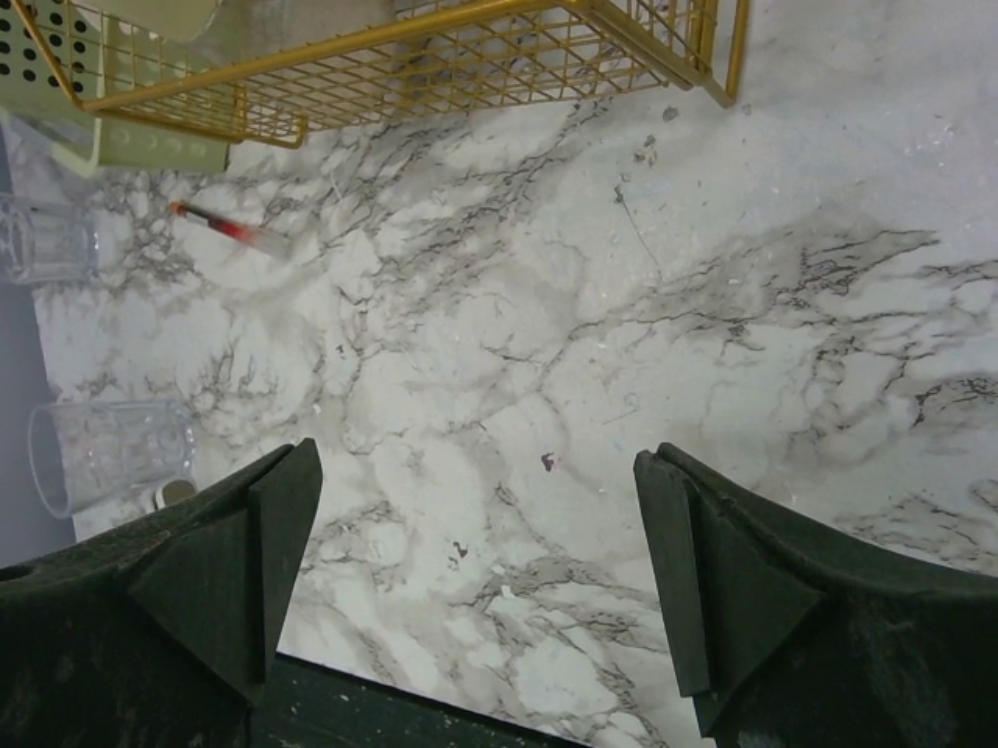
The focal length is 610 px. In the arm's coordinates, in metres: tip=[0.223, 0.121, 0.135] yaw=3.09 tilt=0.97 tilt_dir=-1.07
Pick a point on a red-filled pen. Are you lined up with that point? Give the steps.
Red-filled pen: pixel (258, 237)
Spot straight below the gripper: (676, 401)
Offset right in the picture ≈ -0.273 m
Offset up in the picture ≈ 0.090 m
Picture right, in the arm's axes = (cos(yaw), sin(yaw)) = (cos(3.09), sin(3.09)) = (-0.999, 0.052)
Picture up, in the arm's axes = (-sin(yaw), cos(yaw)) = (-0.052, -0.999)
Move = offset right × picture right + offset up × picture up = -0.273 × (-0.999, 0.052) + 0.090 × (-0.052, -0.999) = (0.268, -0.104) m
Target = tip + move = (0.223, 0.121) + (0.268, -0.104) = (0.491, 0.017) m
Distance to move = √(0.268² + (-0.104)²) = 0.287 m
Lined up (within 0.02 m)? 0.287 ≥ 0.02, so no
